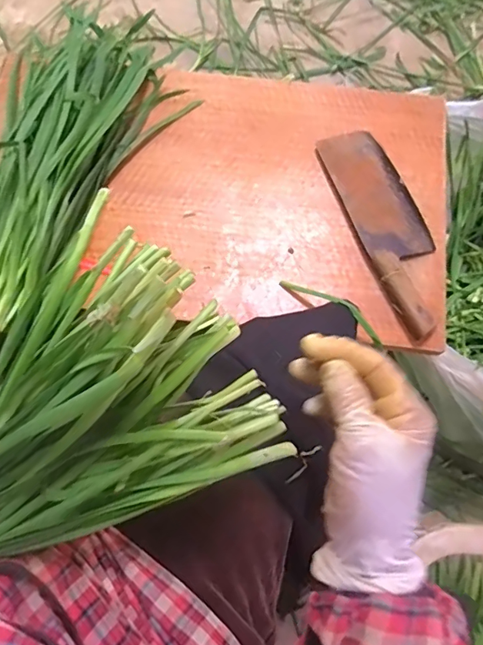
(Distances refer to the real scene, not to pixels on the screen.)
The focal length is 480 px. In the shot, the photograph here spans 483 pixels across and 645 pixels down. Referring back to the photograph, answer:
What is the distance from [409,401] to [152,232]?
403mm

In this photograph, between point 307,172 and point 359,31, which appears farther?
point 359,31

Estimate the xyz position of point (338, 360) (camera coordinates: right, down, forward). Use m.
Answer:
(0.058, 0.023, 0.288)

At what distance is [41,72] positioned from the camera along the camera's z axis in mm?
633

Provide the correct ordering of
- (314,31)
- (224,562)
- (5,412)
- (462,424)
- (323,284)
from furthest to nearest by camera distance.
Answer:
(314,31), (462,424), (323,284), (224,562), (5,412)

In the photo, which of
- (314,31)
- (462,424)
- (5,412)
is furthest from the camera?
(314,31)

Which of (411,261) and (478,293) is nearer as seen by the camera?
(411,261)

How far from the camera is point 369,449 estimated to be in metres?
0.259

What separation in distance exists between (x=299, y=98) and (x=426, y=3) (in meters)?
0.682

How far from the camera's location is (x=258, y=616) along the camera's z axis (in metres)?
0.381

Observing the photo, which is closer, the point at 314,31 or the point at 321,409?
the point at 321,409

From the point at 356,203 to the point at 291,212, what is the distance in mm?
81

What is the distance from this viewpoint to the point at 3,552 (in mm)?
297

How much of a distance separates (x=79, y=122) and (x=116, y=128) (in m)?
0.045

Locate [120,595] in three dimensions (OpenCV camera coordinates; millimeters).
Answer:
(-88, 199, 350)

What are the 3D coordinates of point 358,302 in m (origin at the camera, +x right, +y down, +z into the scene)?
(0.138, -0.024, 0.564)

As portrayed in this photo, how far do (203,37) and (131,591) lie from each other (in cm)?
108.9

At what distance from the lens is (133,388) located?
0.302 m

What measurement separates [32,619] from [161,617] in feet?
0.281

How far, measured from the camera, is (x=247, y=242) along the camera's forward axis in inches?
23.21

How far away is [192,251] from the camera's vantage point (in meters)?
0.583

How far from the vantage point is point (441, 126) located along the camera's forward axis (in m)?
0.639

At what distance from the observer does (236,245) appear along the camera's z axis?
23.17 inches
